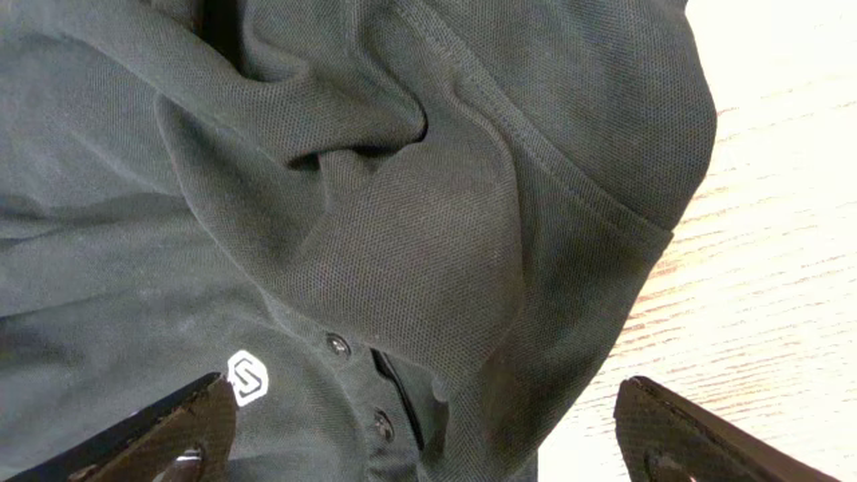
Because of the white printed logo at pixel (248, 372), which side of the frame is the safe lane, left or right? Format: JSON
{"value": "right"}

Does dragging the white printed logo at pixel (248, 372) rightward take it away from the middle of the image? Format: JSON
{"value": "no"}

